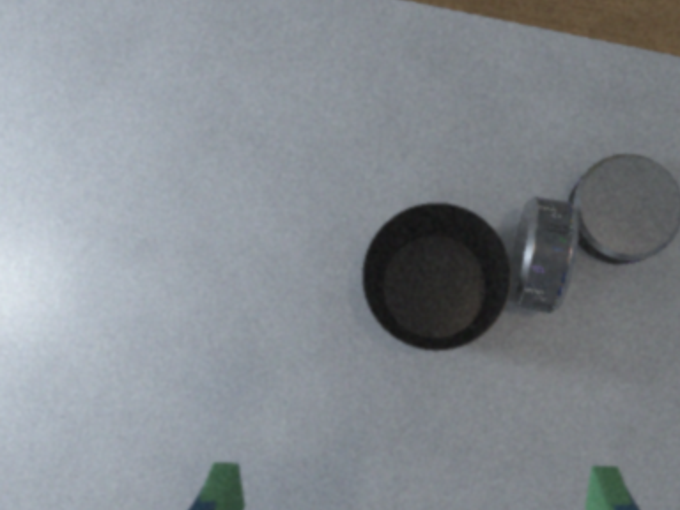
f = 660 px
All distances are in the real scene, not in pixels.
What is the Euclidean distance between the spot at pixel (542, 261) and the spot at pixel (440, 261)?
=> 10.5 cm
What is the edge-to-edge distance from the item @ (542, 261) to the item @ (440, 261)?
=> 0.6 cm
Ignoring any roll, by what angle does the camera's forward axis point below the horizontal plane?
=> 79°
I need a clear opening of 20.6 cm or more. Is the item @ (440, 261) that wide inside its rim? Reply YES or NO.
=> NO
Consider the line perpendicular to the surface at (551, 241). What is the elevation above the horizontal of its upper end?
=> 86°
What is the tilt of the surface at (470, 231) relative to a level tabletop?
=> 81°
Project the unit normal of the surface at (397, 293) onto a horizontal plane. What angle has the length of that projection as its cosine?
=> 90°
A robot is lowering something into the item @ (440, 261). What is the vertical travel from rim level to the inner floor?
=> 7.2 cm
